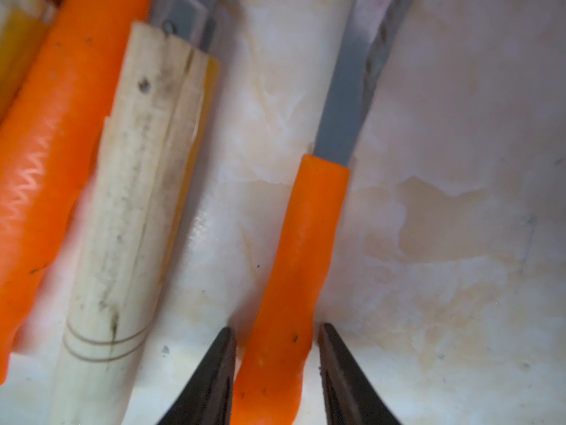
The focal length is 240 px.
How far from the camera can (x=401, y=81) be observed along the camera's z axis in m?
0.072

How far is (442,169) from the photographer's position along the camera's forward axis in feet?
0.262

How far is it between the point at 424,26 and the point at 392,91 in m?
0.018

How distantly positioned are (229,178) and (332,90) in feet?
0.133

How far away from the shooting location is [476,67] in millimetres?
72

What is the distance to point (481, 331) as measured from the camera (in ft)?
0.328

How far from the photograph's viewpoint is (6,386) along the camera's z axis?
0.323ft

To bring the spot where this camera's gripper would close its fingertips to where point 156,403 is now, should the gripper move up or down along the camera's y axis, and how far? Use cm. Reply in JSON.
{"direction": "down", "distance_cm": 2.9}

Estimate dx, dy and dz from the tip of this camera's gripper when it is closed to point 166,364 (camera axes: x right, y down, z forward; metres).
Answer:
(-0.047, 0.010, 0.002)

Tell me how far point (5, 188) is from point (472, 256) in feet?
0.489

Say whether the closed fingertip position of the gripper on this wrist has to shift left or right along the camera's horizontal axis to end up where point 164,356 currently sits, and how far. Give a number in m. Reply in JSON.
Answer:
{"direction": "left", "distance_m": 0.047}

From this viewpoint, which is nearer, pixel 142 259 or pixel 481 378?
pixel 142 259

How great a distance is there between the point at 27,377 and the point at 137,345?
7.0 centimetres

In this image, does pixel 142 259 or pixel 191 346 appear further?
pixel 191 346

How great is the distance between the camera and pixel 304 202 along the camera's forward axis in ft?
0.248

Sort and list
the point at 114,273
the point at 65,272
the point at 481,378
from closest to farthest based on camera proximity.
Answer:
the point at 114,273 < the point at 65,272 < the point at 481,378

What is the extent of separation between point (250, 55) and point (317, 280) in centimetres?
6.9

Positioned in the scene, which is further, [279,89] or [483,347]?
[483,347]

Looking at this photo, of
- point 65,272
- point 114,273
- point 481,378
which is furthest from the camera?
point 481,378

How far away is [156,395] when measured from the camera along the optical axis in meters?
0.103

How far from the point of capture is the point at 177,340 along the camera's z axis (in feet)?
0.313

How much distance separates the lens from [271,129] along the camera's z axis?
74mm

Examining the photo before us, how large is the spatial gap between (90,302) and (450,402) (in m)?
0.148

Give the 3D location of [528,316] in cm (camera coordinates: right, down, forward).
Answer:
(9.9, 3.9, 9.8)

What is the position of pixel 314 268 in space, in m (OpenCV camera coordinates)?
(0.010, 0.017, 0.080)

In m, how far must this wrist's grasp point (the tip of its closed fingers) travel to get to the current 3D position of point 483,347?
0.085

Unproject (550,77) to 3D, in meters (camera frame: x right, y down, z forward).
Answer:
(0.082, -0.038, 0.073)
